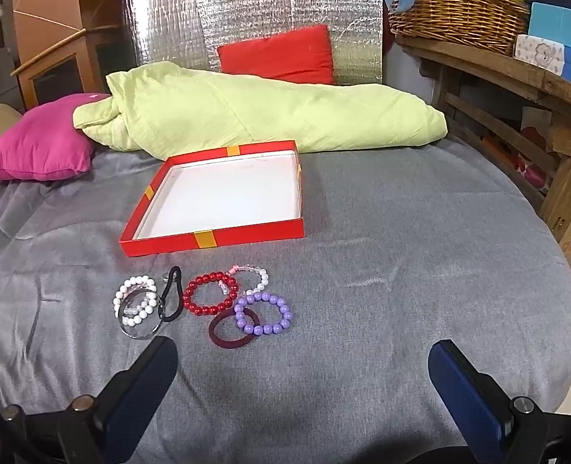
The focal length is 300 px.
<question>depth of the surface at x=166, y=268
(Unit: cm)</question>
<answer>Approximately 37 cm.</answer>
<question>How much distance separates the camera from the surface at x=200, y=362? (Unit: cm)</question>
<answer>Approximately 27 cm.</answer>
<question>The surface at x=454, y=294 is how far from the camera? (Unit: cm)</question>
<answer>Approximately 30 cm.</answer>
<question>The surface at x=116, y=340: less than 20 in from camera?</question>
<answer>Yep.</answer>
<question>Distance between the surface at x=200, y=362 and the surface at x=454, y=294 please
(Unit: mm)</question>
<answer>Approximately 286 mm.</answer>
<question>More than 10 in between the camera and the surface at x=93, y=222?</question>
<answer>Yep.</answer>
